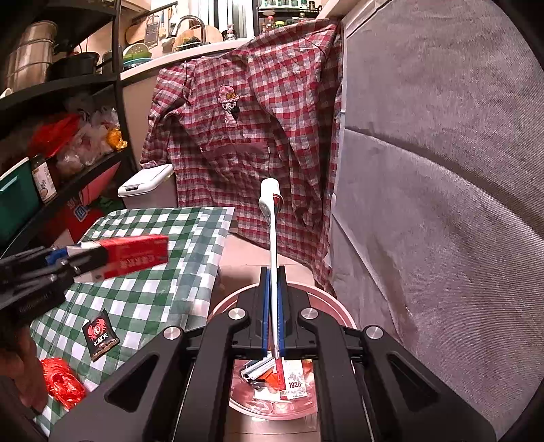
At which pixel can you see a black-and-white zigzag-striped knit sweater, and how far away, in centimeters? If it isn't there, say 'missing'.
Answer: missing
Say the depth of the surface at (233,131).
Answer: 65.7 centimetres
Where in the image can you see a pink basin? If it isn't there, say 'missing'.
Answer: (340,309)
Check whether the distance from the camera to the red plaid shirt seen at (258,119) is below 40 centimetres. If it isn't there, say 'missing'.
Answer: no
